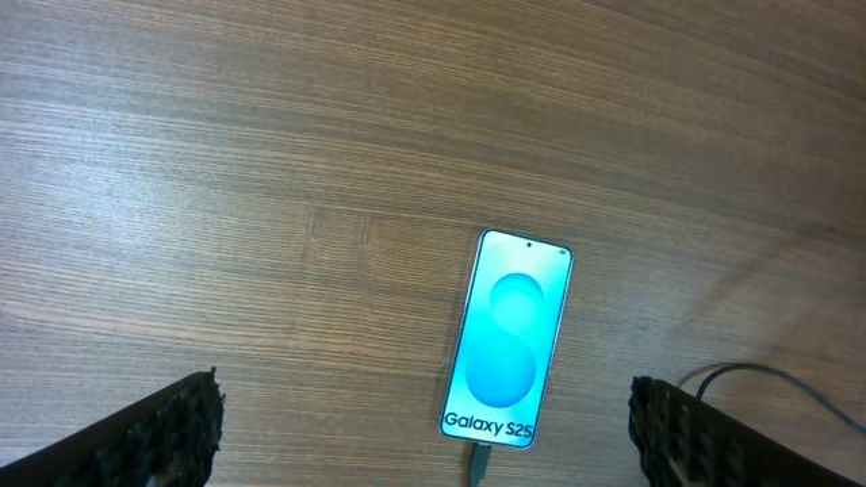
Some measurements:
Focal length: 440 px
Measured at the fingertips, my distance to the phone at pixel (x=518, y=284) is 22.3 centimetres.
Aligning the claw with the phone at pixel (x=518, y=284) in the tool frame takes 6.0 centimetres to the right and 8.9 centimetres down.
